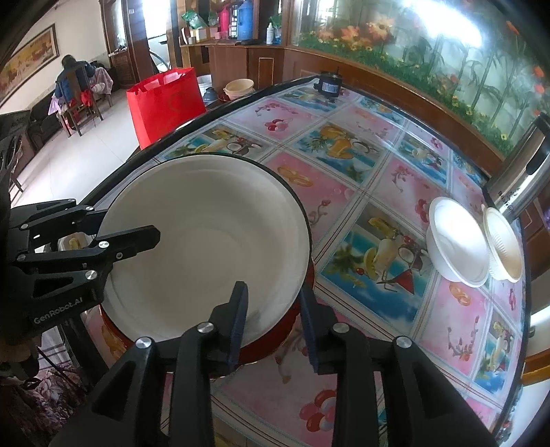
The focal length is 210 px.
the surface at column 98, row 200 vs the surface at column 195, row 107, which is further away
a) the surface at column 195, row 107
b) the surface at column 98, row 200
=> a
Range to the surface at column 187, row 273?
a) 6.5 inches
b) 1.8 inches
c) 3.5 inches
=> a
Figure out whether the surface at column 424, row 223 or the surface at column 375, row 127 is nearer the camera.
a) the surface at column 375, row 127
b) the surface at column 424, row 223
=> b
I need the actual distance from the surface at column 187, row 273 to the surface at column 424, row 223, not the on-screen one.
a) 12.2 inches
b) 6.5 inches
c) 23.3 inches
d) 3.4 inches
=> a
